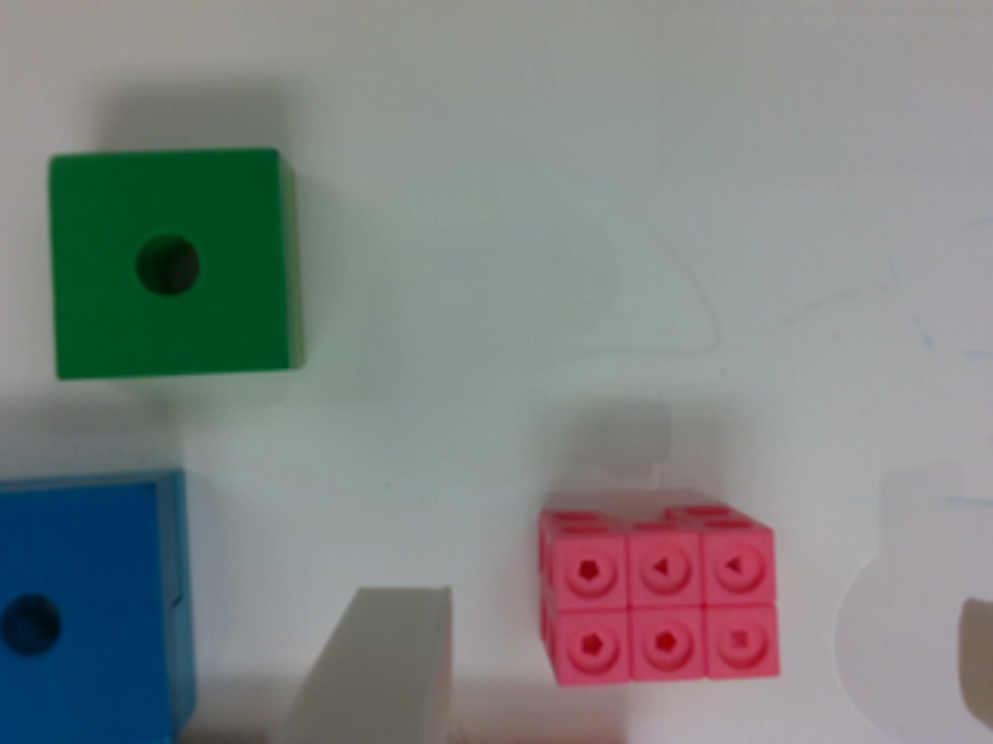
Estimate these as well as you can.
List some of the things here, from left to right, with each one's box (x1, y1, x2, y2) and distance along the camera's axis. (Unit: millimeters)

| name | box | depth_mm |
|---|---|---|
| blue block with hole | [0, 471, 195, 744] | 255 |
| green block with hole | [50, 149, 301, 378] | 268 |
| pink plastic cube block | [540, 512, 608, 577] | 272 |
| pink plastic cube block | [543, 518, 627, 611] | 257 |
| pink plastic cube block | [546, 608, 630, 685] | 256 |
| pink plastic cube block | [627, 521, 704, 608] | 254 |
| pink plastic cube block | [630, 608, 708, 682] | 256 |
| pink plastic cube block | [661, 502, 742, 524] | 284 |
| pink plastic cube block | [695, 515, 776, 604] | 254 |
| pink plastic cube block | [704, 604, 779, 679] | 257 |

